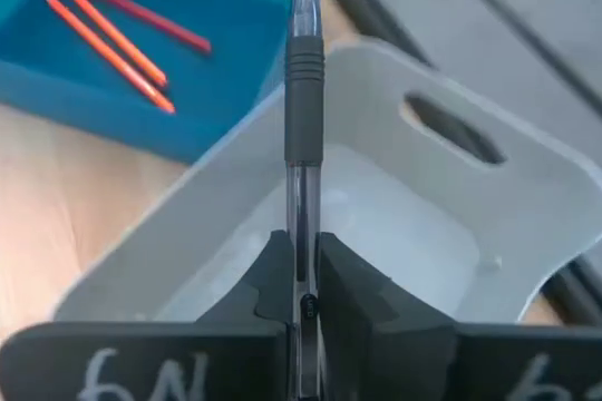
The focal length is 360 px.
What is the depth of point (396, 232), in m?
0.219
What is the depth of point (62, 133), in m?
0.250
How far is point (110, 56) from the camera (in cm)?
26.7
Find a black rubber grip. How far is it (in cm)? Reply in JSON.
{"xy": [306, 46], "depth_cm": 9.4}
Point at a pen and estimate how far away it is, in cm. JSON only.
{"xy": [90, 37], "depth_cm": 27.4}
